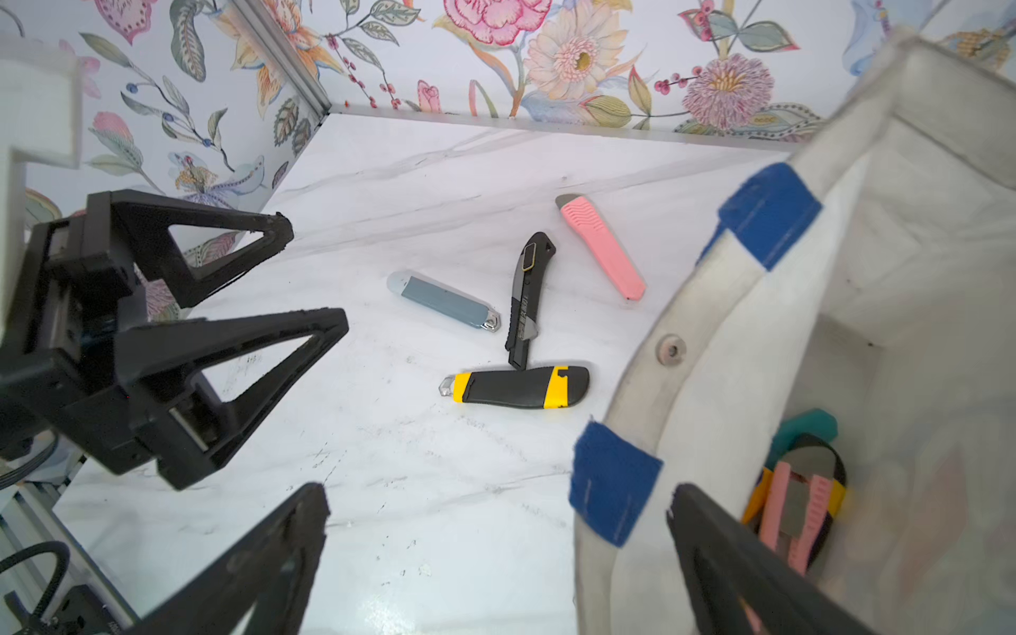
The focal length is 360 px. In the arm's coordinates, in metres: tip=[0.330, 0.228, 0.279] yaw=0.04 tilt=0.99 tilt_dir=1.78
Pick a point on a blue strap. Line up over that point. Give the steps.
Blue strap: at (615, 472)
Going straight down, the gripper lands at: (572, 513)
Gap right in the picture: about 0.034 m
Gap up in the picture: about 0.013 m
Picture right, in the arm's axes = (cos(yaw), sin(yaw)) = (cos(0.04), sin(0.04)) = (0.999, 0.040)
Picture up, in the arm's axes = (-sin(yaw), cos(yaw)) = (-0.040, 0.999)
Move = gap right * picture right + gap up * picture up = 0.034 * (0.999, 0.040) + 0.013 * (-0.040, 0.999) = (0.033, 0.014) m
Target = tip + move = (0.330, 0.228) + (0.033, 0.014) = (0.363, 0.242) m
Distance to move = sqrt(0.033^2 + 0.014^2) = 0.036 m
Lined up before the move (within 0.02 m)? 0.036 >= 0.02, so no
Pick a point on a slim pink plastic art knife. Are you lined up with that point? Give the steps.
Slim pink plastic art knife: at (577, 208)
Going straight down, the gripper lands at: (572, 513)
Gap right in the picture: about 0.037 m
Gap up in the picture: about 0.306 m
Picture right, in the arm's axes = (cos(yaw), sin(yaw)) = (cos(0.04), sin(0.04)) = (0.999, 0.040)
Picture up, in the arm's axes = (-sin(yaw), cos(yaw)) = (-0.040, 0.999)
Move = gap right * picture right + gap up * picture up = 0.037 * (0.999, 0.040) + 0.306 * (-0.040, 0.999) = (0.025, 0.307) m
Target = tip + move = (0.330, 0.228) + (0.025, 0.307) = (0.355, 0.535) m
Distance to move = sqrt(0.025^2 + 0.307^2) = 0.308 m
Lined up (within 0.02 m)? 0.308 >= 0.02, so no
